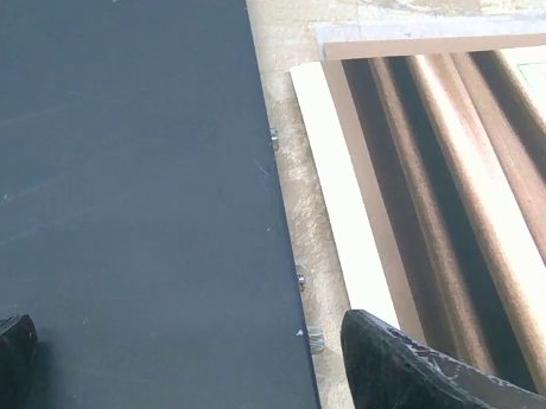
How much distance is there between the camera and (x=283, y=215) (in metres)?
0.175

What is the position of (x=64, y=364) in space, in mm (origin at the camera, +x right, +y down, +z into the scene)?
(-61, 47, 140)

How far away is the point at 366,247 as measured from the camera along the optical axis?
21.5cm

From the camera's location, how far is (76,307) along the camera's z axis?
0.150m

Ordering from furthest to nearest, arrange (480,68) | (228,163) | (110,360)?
(480,68) > (228,163) > (110,360)

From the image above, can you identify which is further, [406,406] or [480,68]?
[480,68]

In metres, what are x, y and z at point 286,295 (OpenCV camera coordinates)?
(0.004, 0.028, 0.158)

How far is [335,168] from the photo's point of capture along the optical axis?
241 mm

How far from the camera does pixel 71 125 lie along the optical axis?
0.193m

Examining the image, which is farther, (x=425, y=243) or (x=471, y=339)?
(x=425, y=243)

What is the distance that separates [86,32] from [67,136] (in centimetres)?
6.3

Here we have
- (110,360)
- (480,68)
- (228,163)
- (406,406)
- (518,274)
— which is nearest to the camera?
(406,406)

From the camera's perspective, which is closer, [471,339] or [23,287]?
[23,287]

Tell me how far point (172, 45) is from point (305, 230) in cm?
9.9

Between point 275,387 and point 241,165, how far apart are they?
8.0 cm

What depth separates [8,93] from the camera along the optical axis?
0.201 m

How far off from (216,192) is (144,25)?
10.0 centimetres

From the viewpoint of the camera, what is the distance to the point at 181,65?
0.707 ft

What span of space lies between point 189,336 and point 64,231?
0.057 meters

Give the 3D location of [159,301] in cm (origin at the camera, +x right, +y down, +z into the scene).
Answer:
(-3.5, 3.0, 15.4)

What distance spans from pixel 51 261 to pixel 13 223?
2.2cm

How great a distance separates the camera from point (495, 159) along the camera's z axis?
248 mm

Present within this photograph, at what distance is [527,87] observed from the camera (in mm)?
278
